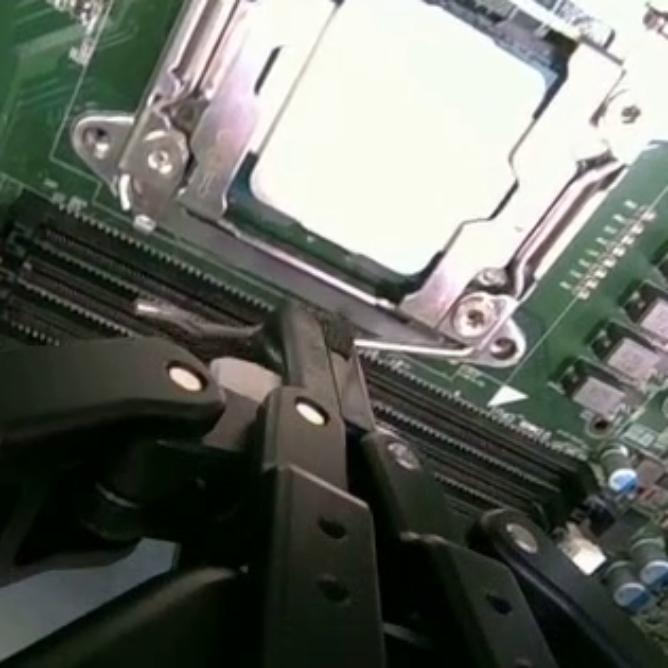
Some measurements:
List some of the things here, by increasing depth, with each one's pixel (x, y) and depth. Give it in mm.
1. cylindrical capacitor: [620, 476]; 187 mm
2. cylindrical capacitor: [626, 590]; 208 mm

